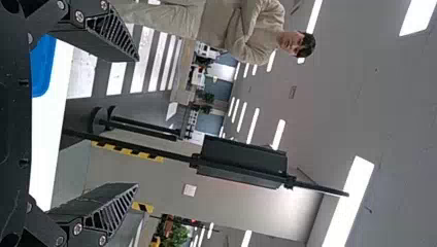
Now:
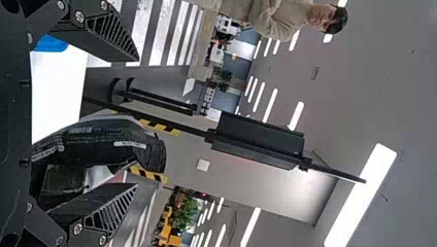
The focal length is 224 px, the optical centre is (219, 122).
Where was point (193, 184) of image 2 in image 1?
[180, 211]
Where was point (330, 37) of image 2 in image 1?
[303, 59]
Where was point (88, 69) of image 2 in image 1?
[68, 101]
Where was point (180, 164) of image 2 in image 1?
[166, 191]
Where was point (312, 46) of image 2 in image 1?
[288, 67]
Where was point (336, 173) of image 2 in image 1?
[321, 188]
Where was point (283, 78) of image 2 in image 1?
[264, 98]
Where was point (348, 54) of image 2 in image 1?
[321, 73]
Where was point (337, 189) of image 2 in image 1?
[324, 205]
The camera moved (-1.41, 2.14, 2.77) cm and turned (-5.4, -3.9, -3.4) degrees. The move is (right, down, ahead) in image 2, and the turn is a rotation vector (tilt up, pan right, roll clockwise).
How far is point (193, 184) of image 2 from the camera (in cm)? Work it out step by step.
Match in image 1: (180, 211)
Lens distortion: small
Without the rotation = (180, 211) rotated by (5.4, 3.9, 3.4) degrees = (192, 185)
Shift in x = 192 - 193 = -1 px, too small to triangulate
Estimated depth ≈ 250.7 cm
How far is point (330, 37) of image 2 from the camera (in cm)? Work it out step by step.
Match in image 1: (303, 59)
Lens distortion: small
Without the rotation = (303, 59) rotated by (5.4, 3.9, 3.4) degrees = (328, 39)
Shift in x = 328 - 330 = -2 px, too small to triangulate
Estimated depth ≈ 383.5 cm
